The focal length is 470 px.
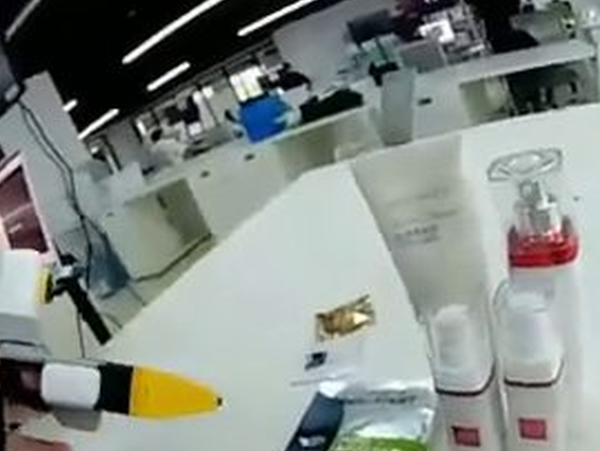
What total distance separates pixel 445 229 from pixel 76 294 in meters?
0.902

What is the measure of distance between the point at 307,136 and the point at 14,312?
284.0 centimetres

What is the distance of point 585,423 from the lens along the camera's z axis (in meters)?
0.240

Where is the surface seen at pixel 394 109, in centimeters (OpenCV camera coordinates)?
(46.6, -58.3, 226.1)

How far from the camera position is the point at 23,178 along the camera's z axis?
74.5 cm

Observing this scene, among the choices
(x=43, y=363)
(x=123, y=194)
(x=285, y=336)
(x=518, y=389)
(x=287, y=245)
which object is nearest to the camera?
(x=518, y=389)

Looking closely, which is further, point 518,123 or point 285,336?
point 518,123

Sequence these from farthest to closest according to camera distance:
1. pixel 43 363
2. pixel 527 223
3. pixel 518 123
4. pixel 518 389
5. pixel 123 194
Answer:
pixel 123 194 → pixel 518 123 → pixel 43 363 → pixel 527 223 → pixel 518 389

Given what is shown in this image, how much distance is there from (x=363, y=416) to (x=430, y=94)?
232.3 centimetres

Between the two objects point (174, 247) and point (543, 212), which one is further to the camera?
point (174, 247)

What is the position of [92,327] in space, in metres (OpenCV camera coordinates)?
(-0.461, 0.215, 0.956)

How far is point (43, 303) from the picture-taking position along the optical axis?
10.88 inches

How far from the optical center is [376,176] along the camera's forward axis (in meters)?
0.243

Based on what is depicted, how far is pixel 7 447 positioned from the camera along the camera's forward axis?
9.62 inches

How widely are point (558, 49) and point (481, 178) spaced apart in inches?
97.60

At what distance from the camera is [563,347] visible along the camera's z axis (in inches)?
8.27

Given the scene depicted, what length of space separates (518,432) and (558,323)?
2.29 inches

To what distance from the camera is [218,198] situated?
3200 mm

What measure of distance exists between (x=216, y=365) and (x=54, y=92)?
507.4cm

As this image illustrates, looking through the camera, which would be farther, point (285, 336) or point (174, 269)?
point (174, 269)

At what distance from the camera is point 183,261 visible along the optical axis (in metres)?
4.035

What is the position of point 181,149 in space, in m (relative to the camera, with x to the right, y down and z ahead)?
(-1.230, -0.828, 4.845)

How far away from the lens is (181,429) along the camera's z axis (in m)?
0.412
